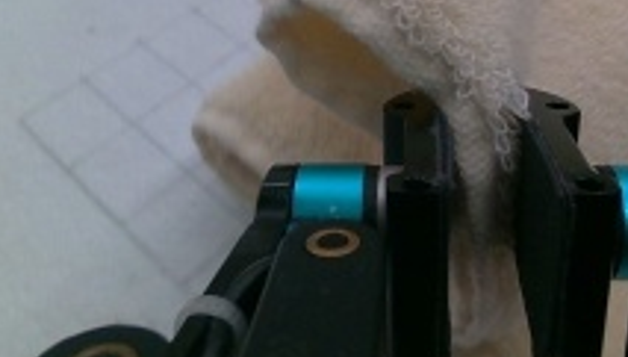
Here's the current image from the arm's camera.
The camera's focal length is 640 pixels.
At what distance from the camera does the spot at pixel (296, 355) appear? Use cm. 5.7 cm.
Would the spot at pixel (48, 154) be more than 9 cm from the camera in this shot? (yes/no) Yes.
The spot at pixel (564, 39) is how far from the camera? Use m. 0.124 m.
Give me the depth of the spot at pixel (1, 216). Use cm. 17.0 cm.
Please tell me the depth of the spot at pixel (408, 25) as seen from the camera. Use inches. 3.7 in.
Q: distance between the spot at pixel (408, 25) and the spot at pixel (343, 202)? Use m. 0.030 m.
